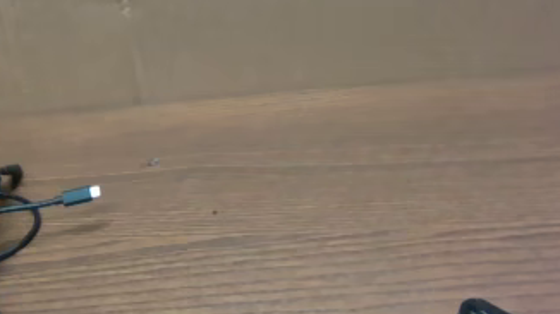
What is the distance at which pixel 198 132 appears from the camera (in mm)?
562

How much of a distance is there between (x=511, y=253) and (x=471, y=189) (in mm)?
73

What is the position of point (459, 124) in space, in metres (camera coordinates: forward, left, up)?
(0.542, -0.160, 0.031)

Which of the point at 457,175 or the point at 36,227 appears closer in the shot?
the point at 36,227

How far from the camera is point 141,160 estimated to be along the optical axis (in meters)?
0.52

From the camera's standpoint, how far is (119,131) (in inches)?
22.84

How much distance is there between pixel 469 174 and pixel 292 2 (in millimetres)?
252

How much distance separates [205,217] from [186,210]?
2.0 centimetres

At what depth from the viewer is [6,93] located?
0.63 metres

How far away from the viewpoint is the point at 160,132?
568 mm

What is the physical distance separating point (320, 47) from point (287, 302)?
1.098ft

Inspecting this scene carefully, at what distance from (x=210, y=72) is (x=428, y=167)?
0.871 feet

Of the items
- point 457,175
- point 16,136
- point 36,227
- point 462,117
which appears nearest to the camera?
point 36,227

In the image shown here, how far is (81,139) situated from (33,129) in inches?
3.07

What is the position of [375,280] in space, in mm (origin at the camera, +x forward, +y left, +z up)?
(370, -57, -77)

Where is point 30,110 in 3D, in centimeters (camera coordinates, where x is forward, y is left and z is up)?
(64.4, 30.7, 5.6)

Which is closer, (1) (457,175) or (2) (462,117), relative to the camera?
(1) (457,175)

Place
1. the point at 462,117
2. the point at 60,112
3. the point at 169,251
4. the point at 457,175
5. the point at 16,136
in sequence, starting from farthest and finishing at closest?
the point at 60,112 → the point at 16,136 → the point at 462,117 → the point at 457,175 → the point at 169,251

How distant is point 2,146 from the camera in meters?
0.57

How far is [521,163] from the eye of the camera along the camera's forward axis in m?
0.48

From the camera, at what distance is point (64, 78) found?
0.63 m

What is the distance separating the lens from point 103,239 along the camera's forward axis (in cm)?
41.9

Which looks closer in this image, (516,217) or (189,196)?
(516,217)
